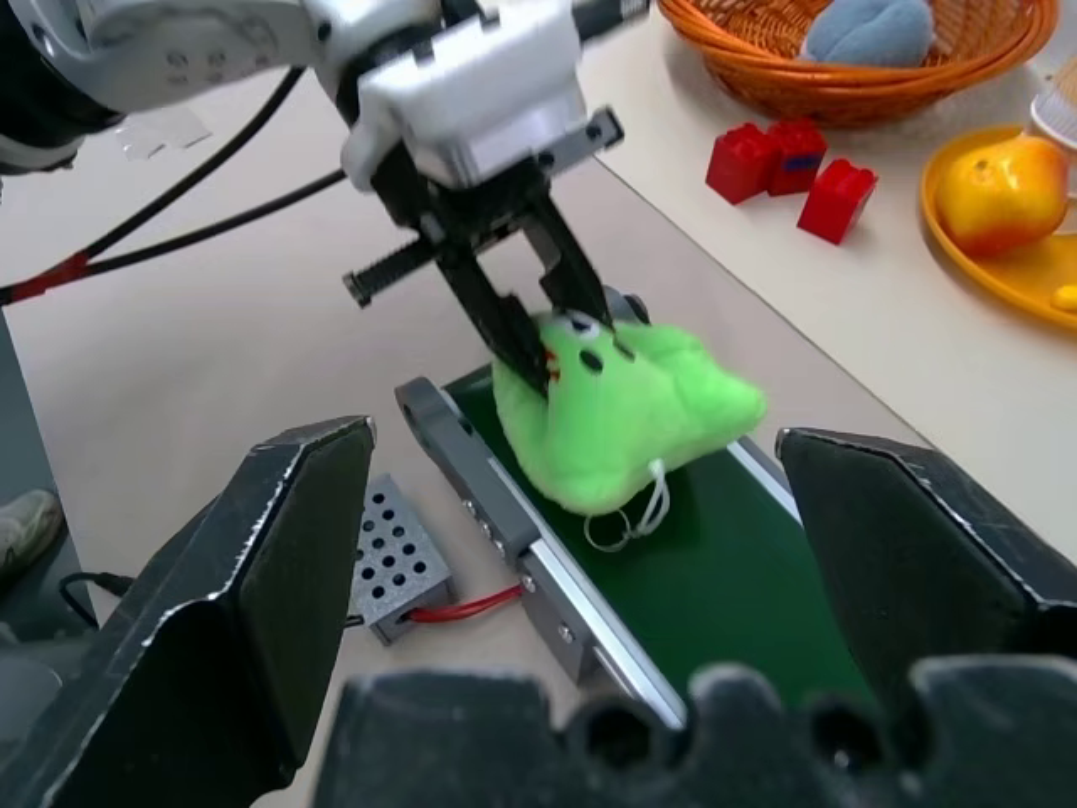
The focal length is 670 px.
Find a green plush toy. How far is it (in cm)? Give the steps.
Position in the image: (641, 403)
Edges: (516, 451), (698, 343)
Size in pixels = √((698 - 516)² + (451 - 343)²) = 212 px
True size ≈ 7.4 cm
Distance = focal length · true size / size in pixels = 670 · 7.4 / 212 = 23.4 cm
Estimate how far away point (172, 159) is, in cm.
47.8
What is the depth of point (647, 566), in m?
0.24
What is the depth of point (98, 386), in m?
0.37
